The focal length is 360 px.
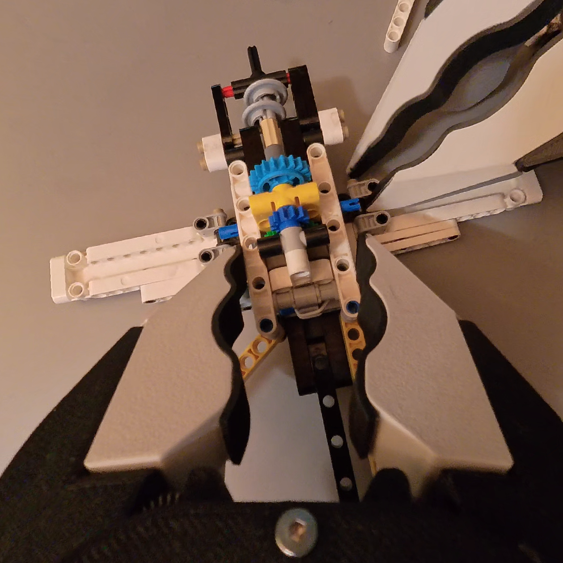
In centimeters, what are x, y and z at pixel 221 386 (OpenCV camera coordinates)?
(-1.2, 2.2, 7.7)

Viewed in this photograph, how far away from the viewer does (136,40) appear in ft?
0.658

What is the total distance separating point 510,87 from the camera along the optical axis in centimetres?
17.7

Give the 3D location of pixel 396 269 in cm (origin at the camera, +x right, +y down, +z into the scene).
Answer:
(3.7, -0.3, 11.1)

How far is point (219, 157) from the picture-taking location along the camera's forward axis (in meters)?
0.150

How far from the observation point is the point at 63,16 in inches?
8.13

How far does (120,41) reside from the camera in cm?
20.2

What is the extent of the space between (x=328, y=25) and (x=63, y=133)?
5.94 inches

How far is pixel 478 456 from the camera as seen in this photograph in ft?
0.201

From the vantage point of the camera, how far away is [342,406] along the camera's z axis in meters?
0.168

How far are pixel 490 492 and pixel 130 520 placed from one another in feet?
0.183

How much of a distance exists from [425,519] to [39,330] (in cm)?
19.8

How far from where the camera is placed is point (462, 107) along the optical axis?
17.1 cm

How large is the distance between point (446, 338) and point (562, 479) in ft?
0.117

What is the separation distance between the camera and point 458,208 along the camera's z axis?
0.166 m

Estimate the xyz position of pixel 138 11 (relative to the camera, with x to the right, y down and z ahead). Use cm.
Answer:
(-7.6, -14.5, 20.2)

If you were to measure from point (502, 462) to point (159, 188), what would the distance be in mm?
183
